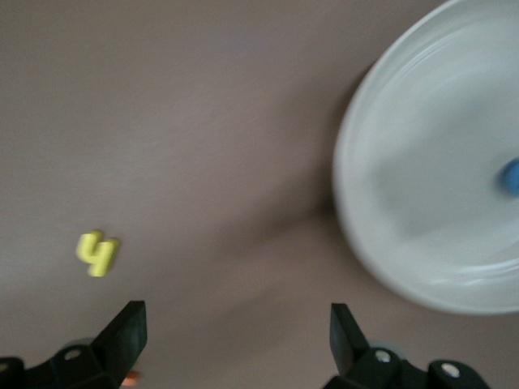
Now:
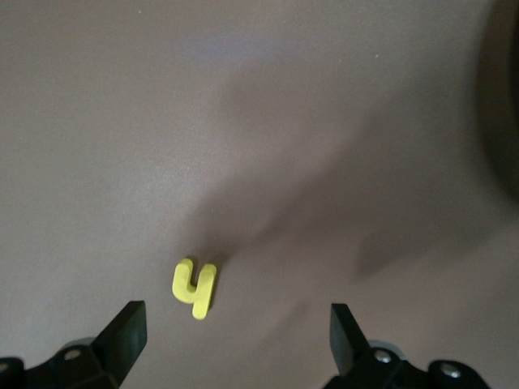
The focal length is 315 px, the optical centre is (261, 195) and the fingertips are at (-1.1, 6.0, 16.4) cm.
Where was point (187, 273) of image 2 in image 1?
[93, 241]
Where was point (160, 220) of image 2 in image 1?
[85, 196]
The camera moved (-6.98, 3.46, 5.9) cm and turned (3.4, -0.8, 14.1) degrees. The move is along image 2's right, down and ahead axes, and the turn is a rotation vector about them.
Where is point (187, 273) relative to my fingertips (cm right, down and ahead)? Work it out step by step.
In image 1: (93, 241)
Lens distortion: small
With the camera's turn undone = (93, 241) rotated by (-3.4, 0.8, -14.1) degrees = (115, 299)
Shift in x = 115 - 187 = -72 px
Pixels from centre = 115 - 261 = -146 px
Depth = (focal length · move right - pixels from centre · move ahead) / shift = (315 · (-6.98) - (-146) · 5.9) / (-72) = (-2198.7 - (-861.4)) / (-72) = -1337.3 / (-72) = 18.6 cm
Right of the camera = (x - centre x) · depth / focal length = (187 - 261) · 18.6 / 315 = -4.4 cm
Down from the camera = (y - centre y) · depth / focal length = (273 - 195) · 18.6 / 315 = 4.6 cm
Offset = (right, down, depth) - fingertips = (-4.4, 4.6, 18.6) - (-1.1, 6.0, 16.4) = (-3.3, -1.4, 2.2) cm
Between the fingers? no
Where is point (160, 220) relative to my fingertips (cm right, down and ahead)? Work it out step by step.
In image 1: (85, 196)
Lens distortion: small
With the camera's turn undone = (85, 196) rotated by (-3.4, 0.8, -14.1) degrees = (97, 257)
Shift in x = 97 - 160 = -63 px
Pixels from centre = 97 - 261 = -164 px
Depth = (focal length · move right - pixels from centre · move ahead) / shift = (315 · (-6.98) - (-164) · 5.9) / (-63) = (-2198.7 - (-967.6)) / (-63) = -1231.1 / (-63) = 19.5 cm
Right of the camera = (x - centre x) · depth / focal length = (160 - 261) · 19.5 / 315 = -6.3 cm
Down from the camera = (y - centre y) · depth / focal length = (220 - 195) · 19.5 / 315 = 1.5 cm
Offset = (right, down, depth) - fingertips = (-6.3, 1.5, 19.5) - (-1.1, 6.0, 16.4) = (-5.2, -4.5, 3.1) cm
Between the fingers? no
